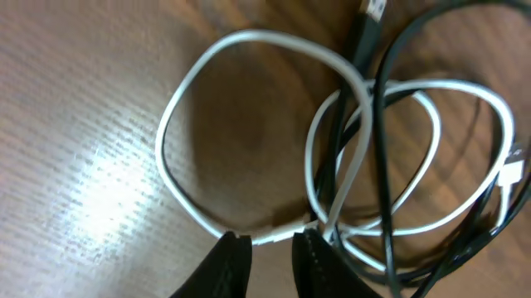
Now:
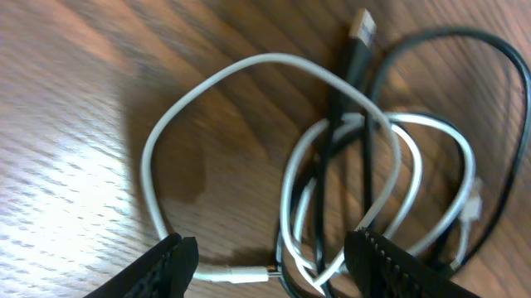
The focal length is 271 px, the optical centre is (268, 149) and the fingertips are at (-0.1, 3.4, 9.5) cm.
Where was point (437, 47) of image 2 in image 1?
[464, 15]
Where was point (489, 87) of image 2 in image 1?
out of view
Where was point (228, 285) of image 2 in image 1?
[271, 244]
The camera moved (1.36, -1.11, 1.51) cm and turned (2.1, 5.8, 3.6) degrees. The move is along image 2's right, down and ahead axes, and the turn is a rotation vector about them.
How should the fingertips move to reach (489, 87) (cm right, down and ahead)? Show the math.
In image 1: out of view, so can't triangulate
Estimated depth ≈ 15.2 cm
Right of the camera ≈ 12.6 cm
Down from the camera ≈ -3.6 cm
From the fingertips = (right, down, depth) - fingertips = (12.6, -3.6, 15.2) - (-0.1, 3.4, 9.5) = (12.7, -7.0, 5.7) cm
Is that point where the fingertips would close? no
